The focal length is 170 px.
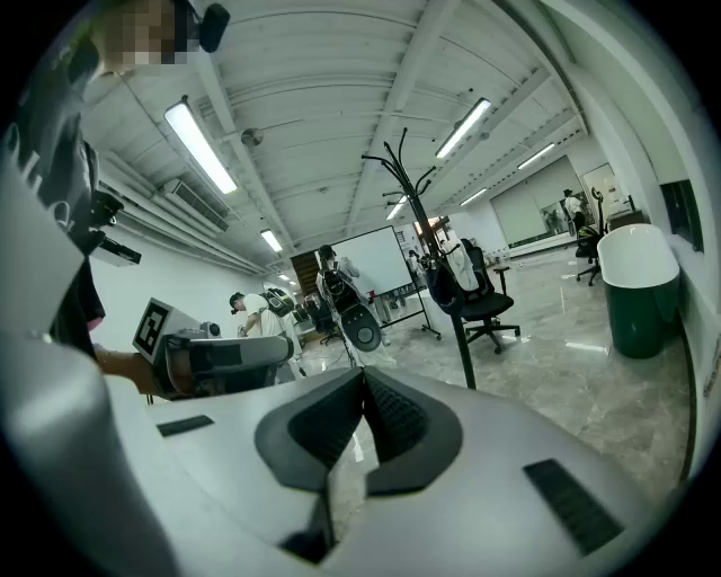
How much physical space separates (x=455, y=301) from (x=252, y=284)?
5.475 meters

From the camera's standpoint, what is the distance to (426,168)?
3135 mm

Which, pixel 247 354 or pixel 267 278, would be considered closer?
pixel 247 354

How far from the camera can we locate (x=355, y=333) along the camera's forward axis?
159.8cm

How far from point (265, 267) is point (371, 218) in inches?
141.60

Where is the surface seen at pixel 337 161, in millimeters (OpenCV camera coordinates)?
(-376, -1931, 2308)

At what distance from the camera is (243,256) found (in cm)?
415.6

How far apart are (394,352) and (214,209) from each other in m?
3.536

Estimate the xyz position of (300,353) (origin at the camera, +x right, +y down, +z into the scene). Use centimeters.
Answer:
(-142.9, 159.7, 368.6)

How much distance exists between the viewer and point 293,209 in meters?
3.181

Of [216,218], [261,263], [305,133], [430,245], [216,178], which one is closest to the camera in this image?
[430,245]

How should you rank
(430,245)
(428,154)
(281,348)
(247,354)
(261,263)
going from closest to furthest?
1. (247,354)
2. (281,348)
3. (430,245)
4. (428,154)
5. (261,263)

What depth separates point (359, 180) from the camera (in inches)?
118.10

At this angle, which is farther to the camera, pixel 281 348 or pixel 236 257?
pixel 236 257

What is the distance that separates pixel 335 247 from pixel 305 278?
283.8 centimetres

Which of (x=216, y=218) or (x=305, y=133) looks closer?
(x=305, y=133)

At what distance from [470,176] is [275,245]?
17.781 ft

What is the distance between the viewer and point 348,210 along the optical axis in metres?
4.153

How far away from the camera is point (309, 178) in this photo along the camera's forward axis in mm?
2481

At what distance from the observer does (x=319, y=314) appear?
4.382m

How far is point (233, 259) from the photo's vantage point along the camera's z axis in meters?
3.314

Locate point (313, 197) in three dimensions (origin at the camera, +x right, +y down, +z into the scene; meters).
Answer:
(-0.942, -1.725, 3.079)

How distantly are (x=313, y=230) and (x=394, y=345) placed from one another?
370.9cm
